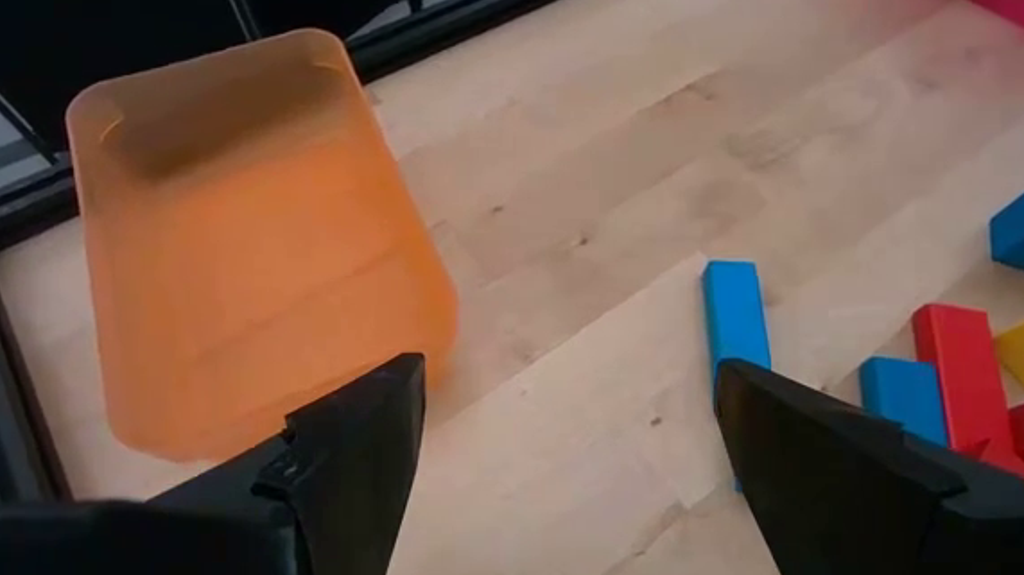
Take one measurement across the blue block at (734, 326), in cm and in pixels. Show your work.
Actual size ≈ 2.9 cm
Opposite edges: (705, 330), (766, 323)
Size in pixels = √((766 - 705)² + (330 - 323)²) = 61 px
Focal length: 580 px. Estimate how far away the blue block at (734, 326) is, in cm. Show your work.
Distance from the camera = focal length × actual size / size in pixels = 580 × 2.9 / 61 = 27.6 cm
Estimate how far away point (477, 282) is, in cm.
30.0
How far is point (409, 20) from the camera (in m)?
0.368
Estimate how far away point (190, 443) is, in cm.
21.3
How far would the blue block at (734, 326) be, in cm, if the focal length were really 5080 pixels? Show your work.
Distance from the camera = focal length × actual size / size in pixels = 5080 × 2.9 / 61 = 241.5 cm
